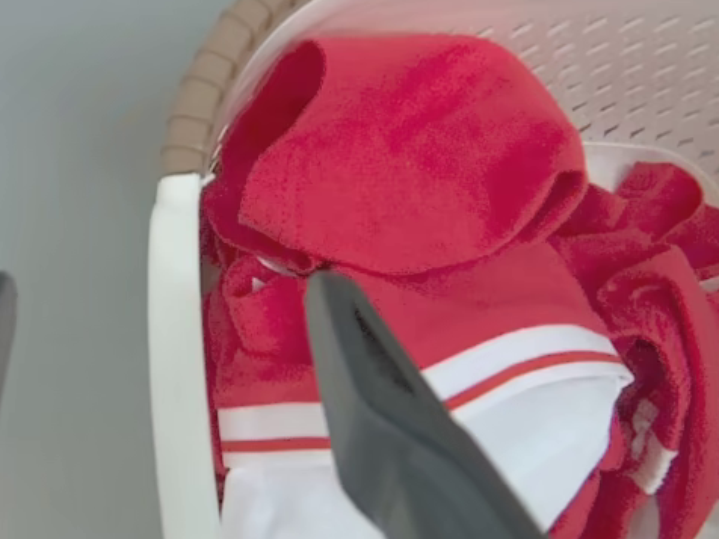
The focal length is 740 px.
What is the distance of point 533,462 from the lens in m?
0.214

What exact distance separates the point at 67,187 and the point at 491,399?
0.501ft

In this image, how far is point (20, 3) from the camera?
0.248 m

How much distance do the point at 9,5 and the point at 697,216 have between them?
27.0 cm

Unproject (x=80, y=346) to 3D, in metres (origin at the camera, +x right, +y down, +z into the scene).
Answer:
(-0.094, 0.027, 0.244)

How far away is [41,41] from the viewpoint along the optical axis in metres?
0.250

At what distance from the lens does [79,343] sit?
243mm

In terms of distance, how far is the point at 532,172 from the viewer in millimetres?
210

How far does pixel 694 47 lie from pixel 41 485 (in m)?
0.254

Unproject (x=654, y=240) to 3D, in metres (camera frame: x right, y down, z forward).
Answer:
(0.104, -0.011, 0.311)

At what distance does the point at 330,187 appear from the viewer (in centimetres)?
19.5

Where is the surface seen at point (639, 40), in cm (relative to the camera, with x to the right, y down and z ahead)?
(8.2, -7.0, 25.3)

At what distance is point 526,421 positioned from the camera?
0.209 m

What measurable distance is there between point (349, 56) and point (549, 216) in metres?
0.074

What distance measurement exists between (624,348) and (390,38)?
5.15 inches

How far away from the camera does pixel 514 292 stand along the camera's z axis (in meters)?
0.219

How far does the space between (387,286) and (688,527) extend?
0.144m

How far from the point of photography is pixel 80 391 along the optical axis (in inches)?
9.58
